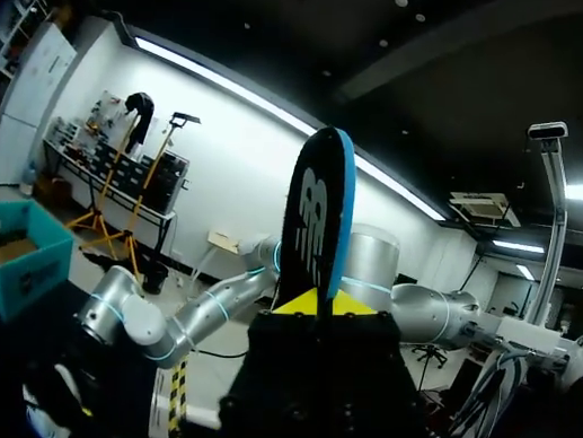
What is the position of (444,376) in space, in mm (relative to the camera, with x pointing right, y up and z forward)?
(2257, -2535, 2516)

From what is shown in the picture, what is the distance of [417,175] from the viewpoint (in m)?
3.406

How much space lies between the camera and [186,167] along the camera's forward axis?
101.06 inches

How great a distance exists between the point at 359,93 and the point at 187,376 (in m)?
3.205

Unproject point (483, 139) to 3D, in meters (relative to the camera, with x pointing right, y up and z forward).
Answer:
(2.359, 0.975, 2.121)

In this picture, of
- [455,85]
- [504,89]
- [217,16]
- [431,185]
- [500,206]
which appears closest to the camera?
[504,89]

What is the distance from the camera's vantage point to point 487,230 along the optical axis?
11.015ft

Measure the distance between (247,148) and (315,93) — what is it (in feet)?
3.867

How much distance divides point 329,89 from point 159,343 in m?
3.183

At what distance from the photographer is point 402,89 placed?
2.293 m

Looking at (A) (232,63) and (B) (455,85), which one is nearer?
(B) (455,85)

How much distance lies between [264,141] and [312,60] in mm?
1266

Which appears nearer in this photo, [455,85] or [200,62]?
[455,85]

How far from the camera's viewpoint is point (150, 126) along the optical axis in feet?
8.509

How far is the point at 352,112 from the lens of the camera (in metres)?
3.040

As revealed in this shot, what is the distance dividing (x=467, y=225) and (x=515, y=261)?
2.026m

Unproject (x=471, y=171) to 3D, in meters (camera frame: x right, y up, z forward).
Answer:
(2.717, 0.704, 2.795)

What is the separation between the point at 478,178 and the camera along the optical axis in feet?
9.287

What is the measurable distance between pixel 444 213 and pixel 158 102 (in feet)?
16.074

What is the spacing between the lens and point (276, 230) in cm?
326.2

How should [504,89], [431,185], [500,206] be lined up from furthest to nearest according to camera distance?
[431,185], [500,206], [504,89]

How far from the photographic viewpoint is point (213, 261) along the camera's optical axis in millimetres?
3072
